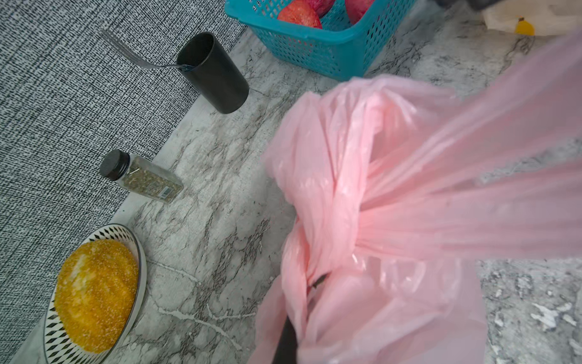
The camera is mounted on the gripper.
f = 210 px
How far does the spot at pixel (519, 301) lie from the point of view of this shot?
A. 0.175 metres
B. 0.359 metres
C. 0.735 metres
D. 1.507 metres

A. 0.175 metres

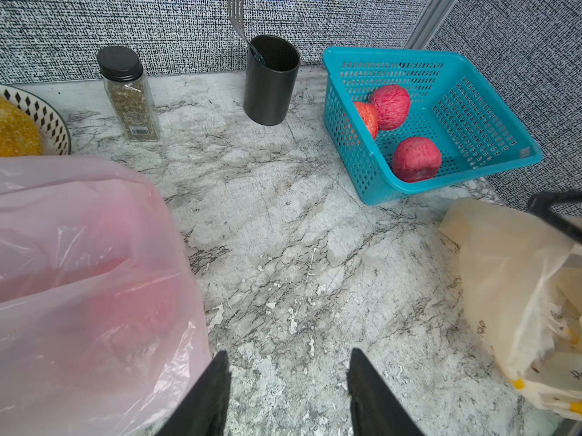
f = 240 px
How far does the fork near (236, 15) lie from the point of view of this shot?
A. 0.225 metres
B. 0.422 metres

B. 0.422 metres

